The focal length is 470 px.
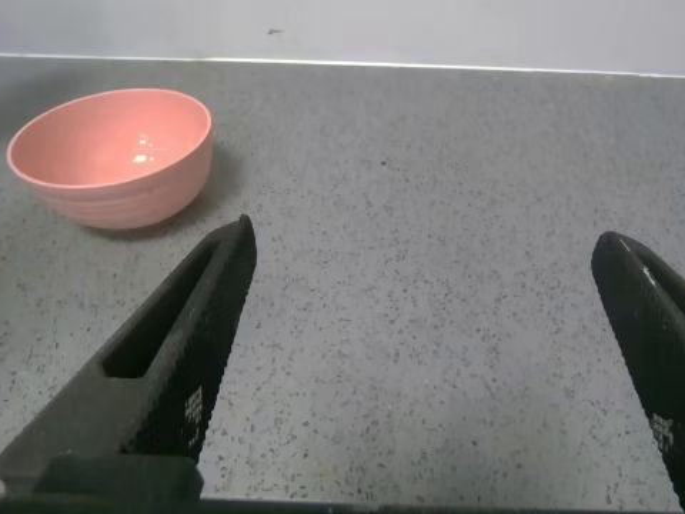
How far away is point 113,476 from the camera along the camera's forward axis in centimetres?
6.2

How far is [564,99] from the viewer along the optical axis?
54.5 centimetres

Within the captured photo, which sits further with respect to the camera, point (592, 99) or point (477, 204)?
point (592, 99)

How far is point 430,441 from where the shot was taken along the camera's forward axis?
25.7 centimetres

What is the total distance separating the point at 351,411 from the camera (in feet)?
0.90

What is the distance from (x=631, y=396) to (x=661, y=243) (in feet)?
0.52

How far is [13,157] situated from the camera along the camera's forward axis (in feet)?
1.17

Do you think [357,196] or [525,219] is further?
[357,196]

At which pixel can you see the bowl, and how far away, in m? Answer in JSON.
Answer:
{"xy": [110, 154], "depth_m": 0.436}

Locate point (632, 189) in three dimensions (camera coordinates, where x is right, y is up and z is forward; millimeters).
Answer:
(274, 64, 413)

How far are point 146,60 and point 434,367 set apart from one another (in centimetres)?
60.5

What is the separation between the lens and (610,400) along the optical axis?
0.873 ft

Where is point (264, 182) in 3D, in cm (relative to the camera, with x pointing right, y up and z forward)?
(-7.2, 7.0, 44.7)

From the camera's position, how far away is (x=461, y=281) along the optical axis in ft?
1.12

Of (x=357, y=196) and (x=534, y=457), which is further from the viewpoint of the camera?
(x=357, y=196)

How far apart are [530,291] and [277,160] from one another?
0.903ft

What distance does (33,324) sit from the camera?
33.7 centimetres

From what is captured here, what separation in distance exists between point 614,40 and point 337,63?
1.197 feet
